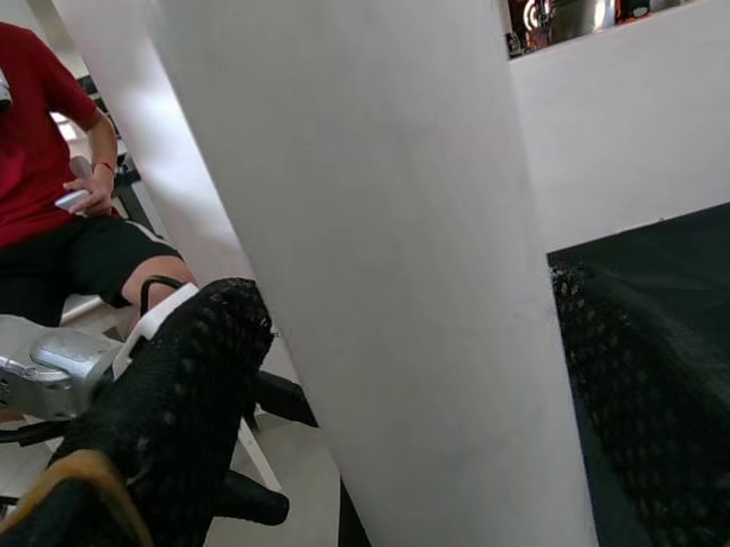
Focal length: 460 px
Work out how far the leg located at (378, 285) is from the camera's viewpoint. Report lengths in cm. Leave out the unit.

4.9

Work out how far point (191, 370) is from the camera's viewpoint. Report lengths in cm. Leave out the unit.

6.6

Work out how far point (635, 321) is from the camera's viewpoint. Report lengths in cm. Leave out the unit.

6.8

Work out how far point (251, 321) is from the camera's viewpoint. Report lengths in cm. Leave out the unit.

9.1

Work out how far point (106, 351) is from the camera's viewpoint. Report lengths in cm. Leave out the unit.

30.2

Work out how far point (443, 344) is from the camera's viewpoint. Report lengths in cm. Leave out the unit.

5.2

